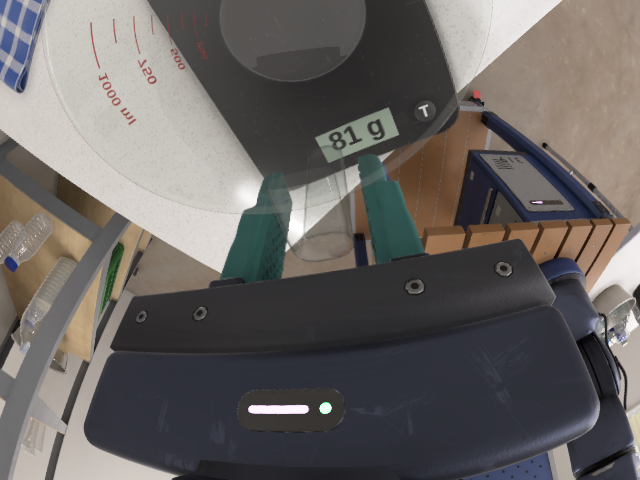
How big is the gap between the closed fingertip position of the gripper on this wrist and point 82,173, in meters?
0.285

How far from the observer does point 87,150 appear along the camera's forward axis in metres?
0.232

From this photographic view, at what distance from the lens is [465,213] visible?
73.8 cm

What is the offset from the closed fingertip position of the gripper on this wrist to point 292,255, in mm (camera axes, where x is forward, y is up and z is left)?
(1438, -114, 149)

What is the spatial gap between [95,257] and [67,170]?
0.910 ft

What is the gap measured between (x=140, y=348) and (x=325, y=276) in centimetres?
5.1

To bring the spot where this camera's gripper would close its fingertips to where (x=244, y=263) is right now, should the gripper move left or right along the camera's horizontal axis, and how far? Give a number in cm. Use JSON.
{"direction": "left", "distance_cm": 2.7}

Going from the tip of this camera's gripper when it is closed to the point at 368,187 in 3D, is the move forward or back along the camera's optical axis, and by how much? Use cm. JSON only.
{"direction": "back", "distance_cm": 3.3}

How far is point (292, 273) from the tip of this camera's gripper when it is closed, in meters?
1.556

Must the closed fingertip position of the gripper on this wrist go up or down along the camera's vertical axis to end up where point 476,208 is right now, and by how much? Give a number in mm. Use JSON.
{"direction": "up", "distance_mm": 48}

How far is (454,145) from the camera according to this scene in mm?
988

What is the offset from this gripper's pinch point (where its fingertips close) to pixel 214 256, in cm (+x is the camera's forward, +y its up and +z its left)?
(17.7, -4.9, 12.3)

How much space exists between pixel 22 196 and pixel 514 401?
29.30 inches

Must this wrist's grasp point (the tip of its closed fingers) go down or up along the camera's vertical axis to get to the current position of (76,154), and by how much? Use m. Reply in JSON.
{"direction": "up", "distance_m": 0.061}

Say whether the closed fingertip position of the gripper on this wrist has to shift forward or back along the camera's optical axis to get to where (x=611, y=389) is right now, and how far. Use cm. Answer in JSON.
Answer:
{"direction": "forward", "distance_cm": 10.0}

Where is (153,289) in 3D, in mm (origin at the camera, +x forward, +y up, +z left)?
(1832, -345, 1161)

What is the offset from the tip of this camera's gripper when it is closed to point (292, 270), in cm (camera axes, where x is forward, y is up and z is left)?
(151.6, -20.2, 15.7)

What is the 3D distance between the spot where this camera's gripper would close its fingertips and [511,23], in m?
0.207

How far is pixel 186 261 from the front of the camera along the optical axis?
1637mm

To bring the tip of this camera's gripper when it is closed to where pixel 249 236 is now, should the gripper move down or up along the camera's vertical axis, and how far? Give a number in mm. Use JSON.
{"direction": "down", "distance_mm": 29}
